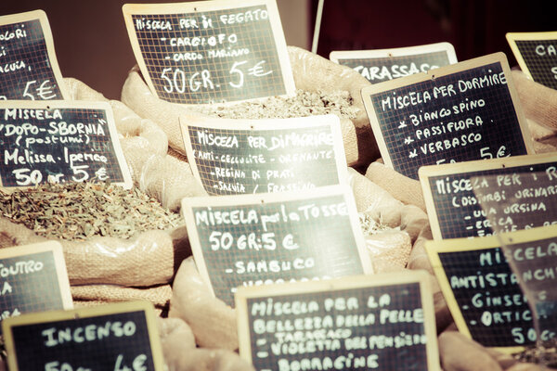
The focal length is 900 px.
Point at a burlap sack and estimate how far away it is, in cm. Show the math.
Pixel: (304, 80)
Edge pixels: (122, 100), (363, 106)
Apparent span = √((363 − 122)² + (106 − 100)²) = 241 px
True span ≈ 33.7 cm
Depth = focal length × true span ÷ apparent span = 900 × 33.7 ÷ 241 = 125.9 cm
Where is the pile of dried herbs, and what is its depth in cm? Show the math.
Pixel: (288, 106)
Edge pixels: (191, 108), (353, 102)
Apparent span = √((353 − 191)² + (108 − 102)²) = 162 px
True span ≈ 22.8 cm
Depth = focal length × true span ÷ apparent span = 900 × 22.8 ÷ 162 = 126.7 cm
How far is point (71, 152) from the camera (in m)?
1.140
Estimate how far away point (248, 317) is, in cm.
90.6
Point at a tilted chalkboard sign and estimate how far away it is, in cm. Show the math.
Pixel: (275, 237)
Edge pixels: (191, 241), (362, 236)
Apparent span = √((362 − 191)² + (241 − 236)²) = 171 px
True span ≈ 18.7 cm
Depth = focal length × true span ÷ apparent span = 900 × 18.7 ÷ 171 = 98.4 cm
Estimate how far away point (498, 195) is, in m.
0.997
